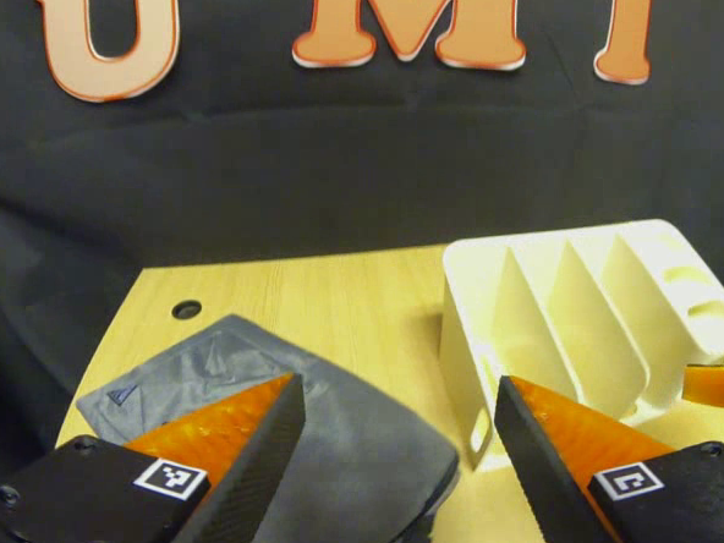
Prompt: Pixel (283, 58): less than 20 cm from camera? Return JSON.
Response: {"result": false}

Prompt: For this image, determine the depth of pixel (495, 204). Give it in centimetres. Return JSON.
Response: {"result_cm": 73.2}

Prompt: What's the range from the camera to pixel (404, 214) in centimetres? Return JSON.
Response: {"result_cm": 72.1}

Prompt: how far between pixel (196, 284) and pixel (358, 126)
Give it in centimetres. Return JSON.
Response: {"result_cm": 45.0}

